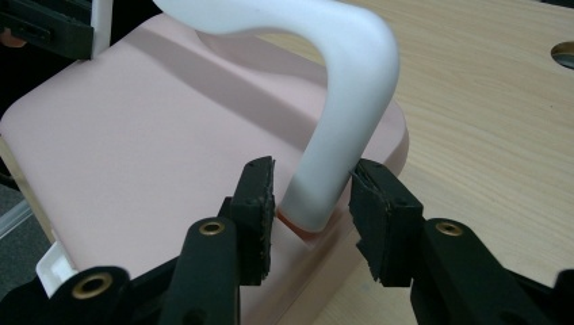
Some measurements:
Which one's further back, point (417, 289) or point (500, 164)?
point (500, 164)

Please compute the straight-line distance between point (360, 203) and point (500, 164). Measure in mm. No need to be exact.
251

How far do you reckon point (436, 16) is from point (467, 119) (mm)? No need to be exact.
181

